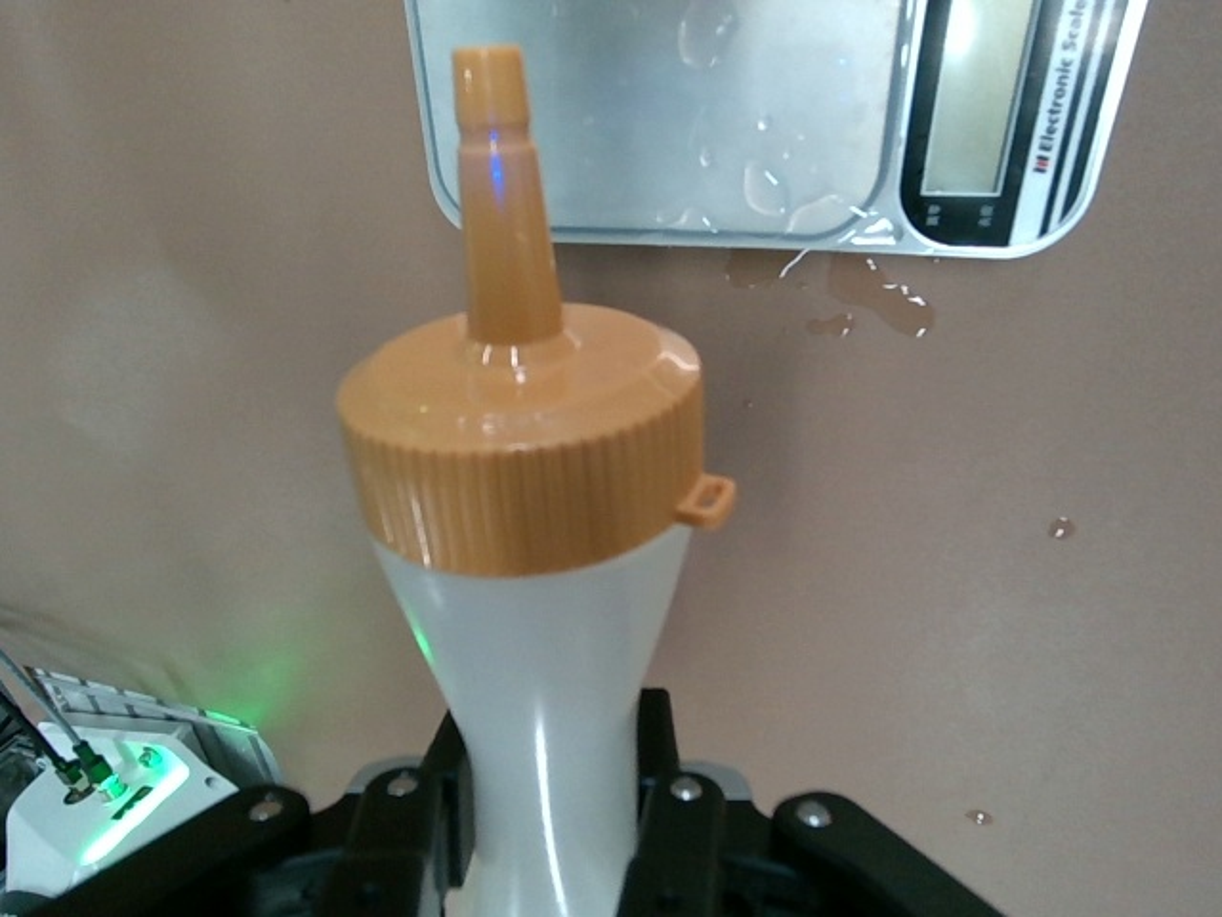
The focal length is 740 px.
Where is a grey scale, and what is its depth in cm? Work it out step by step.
Location: (764, 115)
Edge pixels: (422, 129), (1112, 129)
Size in pixels = 1112 - 422 = 690 px
True size ≈ 20.2 cm
Depth = focal length * true size / size in pixels = 740 * 20.2 / 690 = 21.7 cm
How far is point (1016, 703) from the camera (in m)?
0.32
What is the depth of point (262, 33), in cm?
27.8
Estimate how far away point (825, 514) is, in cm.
30.2
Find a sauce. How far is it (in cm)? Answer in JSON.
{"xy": [545, 612], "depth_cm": 9.6}
